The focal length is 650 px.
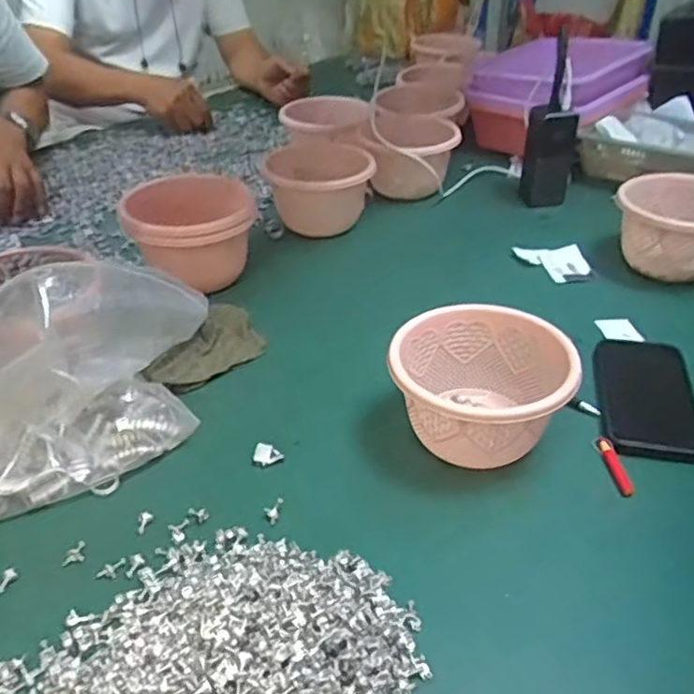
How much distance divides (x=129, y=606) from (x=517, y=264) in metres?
0.598

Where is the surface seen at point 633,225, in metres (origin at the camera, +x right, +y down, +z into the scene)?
(0.332, -0.140, 0.762)

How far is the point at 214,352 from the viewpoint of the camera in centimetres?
64.4

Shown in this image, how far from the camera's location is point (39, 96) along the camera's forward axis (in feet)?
3.594

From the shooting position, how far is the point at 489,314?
0.578 m

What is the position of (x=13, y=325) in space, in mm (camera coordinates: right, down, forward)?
(-250, -15, 494)

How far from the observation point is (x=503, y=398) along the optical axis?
59.7cm

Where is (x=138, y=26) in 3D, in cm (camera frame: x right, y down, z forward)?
(-41.7, -63.7, 135.7)

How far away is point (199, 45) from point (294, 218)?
0.771m

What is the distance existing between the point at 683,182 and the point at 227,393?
602 millimetres

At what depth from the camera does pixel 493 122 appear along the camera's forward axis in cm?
110.5

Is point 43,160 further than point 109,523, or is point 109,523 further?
point 43,160

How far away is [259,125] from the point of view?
120.5 cm

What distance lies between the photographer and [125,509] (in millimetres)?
507

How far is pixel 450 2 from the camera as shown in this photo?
2467 millimetres

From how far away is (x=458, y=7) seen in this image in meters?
2.471

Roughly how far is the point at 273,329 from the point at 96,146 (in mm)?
613

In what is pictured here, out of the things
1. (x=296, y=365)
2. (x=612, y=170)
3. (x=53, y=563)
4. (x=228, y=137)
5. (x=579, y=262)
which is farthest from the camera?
(x=228, y=137)

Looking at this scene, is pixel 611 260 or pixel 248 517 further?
pixel 611 260

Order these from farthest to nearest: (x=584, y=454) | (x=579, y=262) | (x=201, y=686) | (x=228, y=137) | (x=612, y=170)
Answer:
(x=228, y=137)
(x=612, y=170)
(x=579, y=262)
(x=584, y=454)
(x=201, y=686)

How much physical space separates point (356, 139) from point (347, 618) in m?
0.738

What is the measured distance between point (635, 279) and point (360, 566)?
0.543 m

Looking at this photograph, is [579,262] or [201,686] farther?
[579,262]
